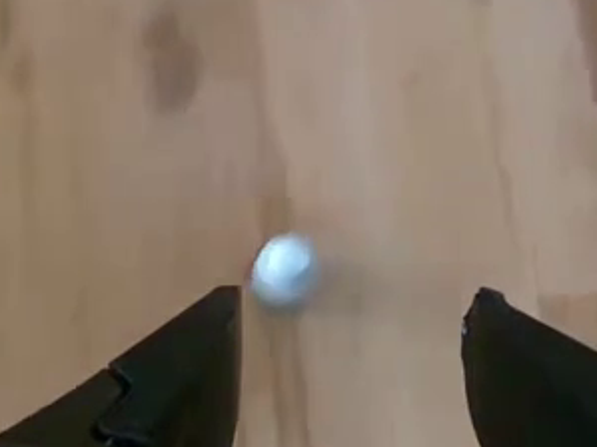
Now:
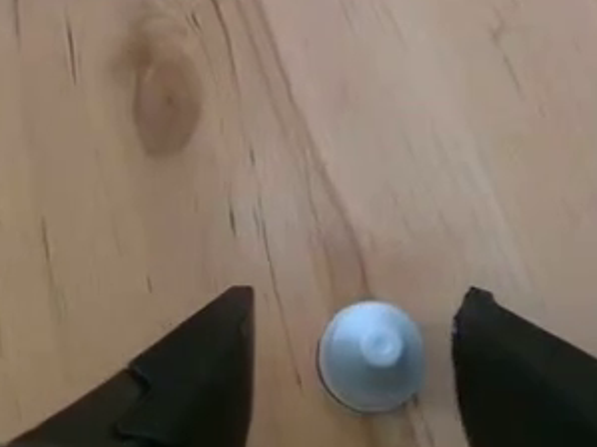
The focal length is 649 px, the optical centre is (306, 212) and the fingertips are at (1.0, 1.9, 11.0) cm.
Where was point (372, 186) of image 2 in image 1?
[306, 165]
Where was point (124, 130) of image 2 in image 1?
[145, 86]
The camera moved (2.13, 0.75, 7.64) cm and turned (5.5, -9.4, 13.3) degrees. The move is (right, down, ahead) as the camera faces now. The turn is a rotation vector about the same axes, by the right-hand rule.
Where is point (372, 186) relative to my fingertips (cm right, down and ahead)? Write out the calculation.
Match in image 1: (306, 165)
Lens distortion: small
With the camera's turn undone = (306, 165) rotated by (-5.5, 9.4, -13.3) degrees = (409, 216)
Parallax in x = 409 − 372 = 37 px
Pixels from centre = 409 − 306 = 103 px
Depth = (focal length × move right − pixels from centre × move ahead) ÷ parallax = (649 × 2.13 − 103 × 7.64) ÷ 37 = (1382.37 − 786.92) ÷ 37 = 595.45 ÷ 37 = 16.1 cm
Right of the camera = (x − centre x) × depth ÷ focal length = (372 − 306) × 16.1 ÷ 649 = 1.6 cm
Down from the camera = (y − centre y) × depth ÷ focal length = (186 − 212) × 16.1 ÷ 649 = -0.6 cm
Offset = (right, down, depth) − fingertips = (1.6, -0.6, 16.1) − (1.0, 1.9, 11.0) = (0.6, -2.5, 5.1) cm
Between the fingers? no
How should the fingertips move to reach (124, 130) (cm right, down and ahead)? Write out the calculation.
Match in image 1: (145, 86)
Lens distortion: small
With the camera's turn undone = (145, 86) rotated by (-5.5, 9.4, -13.3) degrees = (238, 179)
Parallax in x = 238 − 124 = 114 px
Pixels from centre = 238 − 306 = -68 px
Depth = (focal length × move right − pixels from centre × move ahead) ÷ parallax = (649 × 2.13 − (-68) × 7.64) ÷ 114 = (1382.37 − (-519.52)) ÷ 114 = 1901.89 ÷ 114 = 16.7 cm
Right of the camera = (x − centre x) × depth ÷ focal length = (124 − 306) × 16.7 ÷ 649 = -4.7 cm
Down from the camera = (y − centre y) × depth ÷ focal length = (130 − 212) × 16.7 ÷ 649 = -2.1 cm
Offset = (right, down, depth) − fingertips = (-4.7, -2.1, 16.7) − (1.0, 1.9, 11.0) = (-5.7, -4.0, 5.7) cm
Between the fingers? no
